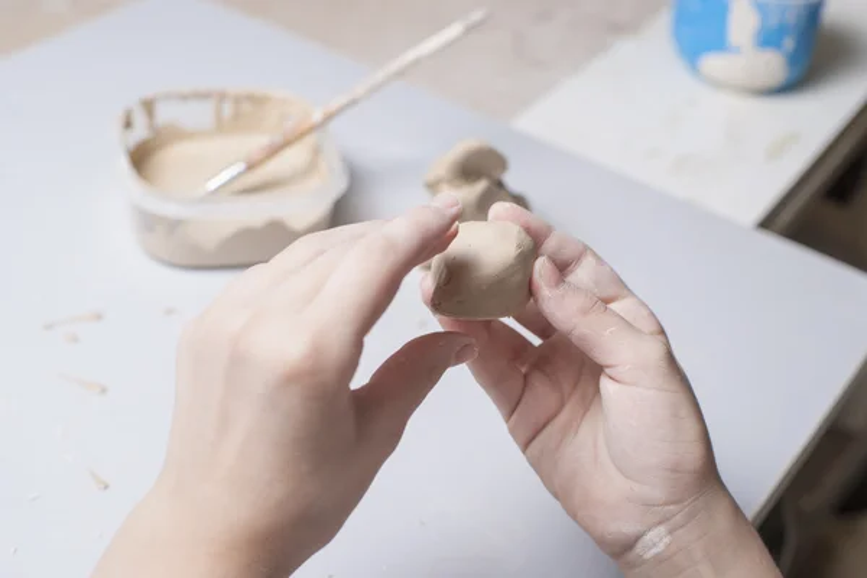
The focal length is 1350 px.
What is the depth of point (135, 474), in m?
0.580
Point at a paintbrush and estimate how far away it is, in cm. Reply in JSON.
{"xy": [347, 98], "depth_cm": 70.5}
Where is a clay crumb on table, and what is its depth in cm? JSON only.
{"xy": [74, 320], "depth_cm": 64.1}
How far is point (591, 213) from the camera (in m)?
0.722
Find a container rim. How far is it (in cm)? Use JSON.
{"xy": [250, 200], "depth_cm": 65.3}
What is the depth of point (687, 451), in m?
0.527
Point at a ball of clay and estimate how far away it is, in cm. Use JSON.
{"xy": [483, 272], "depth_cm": 53.2}
